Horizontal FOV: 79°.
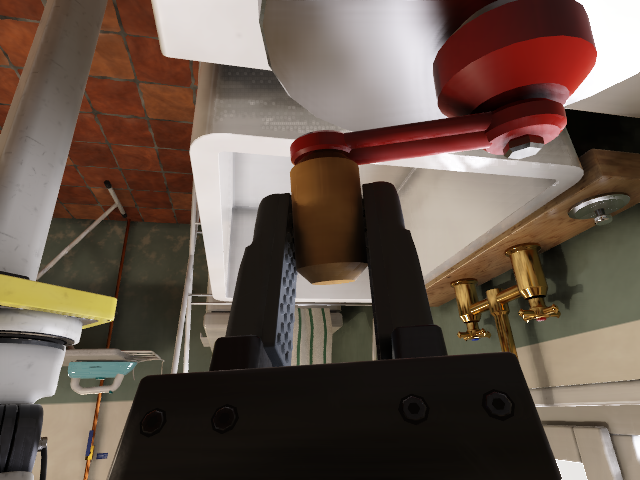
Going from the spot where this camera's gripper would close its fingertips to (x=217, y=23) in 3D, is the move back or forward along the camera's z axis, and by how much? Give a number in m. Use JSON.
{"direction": "forward", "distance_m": 0.182}

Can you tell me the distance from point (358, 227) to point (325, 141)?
0.090ft

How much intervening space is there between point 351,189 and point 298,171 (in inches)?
0.66

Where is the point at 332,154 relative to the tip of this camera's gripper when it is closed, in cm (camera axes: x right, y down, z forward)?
(0.1, -1.4, -1.4)

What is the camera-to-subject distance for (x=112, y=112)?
1571 mm

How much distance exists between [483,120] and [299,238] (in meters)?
0.06

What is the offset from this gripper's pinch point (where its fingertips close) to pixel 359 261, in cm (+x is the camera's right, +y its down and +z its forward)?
(0.8, 1.7, -1.9)

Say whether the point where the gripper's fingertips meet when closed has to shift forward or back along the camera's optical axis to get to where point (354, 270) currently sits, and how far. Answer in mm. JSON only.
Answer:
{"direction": "back", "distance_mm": 18}

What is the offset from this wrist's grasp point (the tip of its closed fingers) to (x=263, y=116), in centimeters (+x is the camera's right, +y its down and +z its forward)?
(-5.8, -10.9, 24.7)

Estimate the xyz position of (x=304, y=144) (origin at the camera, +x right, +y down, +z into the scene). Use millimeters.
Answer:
(-5, -29, 117)

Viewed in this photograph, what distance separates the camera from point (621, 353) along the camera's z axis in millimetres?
522

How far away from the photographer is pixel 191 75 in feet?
4.66

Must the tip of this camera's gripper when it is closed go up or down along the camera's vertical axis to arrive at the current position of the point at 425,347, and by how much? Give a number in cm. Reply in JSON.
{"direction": "down", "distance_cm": 3.3}

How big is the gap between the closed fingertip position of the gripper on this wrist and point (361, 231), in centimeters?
2.0

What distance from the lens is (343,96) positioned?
6.07 inches

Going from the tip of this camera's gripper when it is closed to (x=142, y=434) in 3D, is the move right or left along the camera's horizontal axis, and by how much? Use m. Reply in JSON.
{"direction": "left", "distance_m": 0.033}

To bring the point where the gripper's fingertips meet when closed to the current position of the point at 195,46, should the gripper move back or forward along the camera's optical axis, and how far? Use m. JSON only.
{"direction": "forward", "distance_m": 0.201}

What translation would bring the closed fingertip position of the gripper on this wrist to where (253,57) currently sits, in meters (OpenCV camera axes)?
(-0.062, -0.150, 0.213)

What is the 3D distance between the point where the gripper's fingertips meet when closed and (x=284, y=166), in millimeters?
700

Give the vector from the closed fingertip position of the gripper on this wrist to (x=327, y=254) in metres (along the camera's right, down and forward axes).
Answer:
(-0.001, 0.015, -0.022)
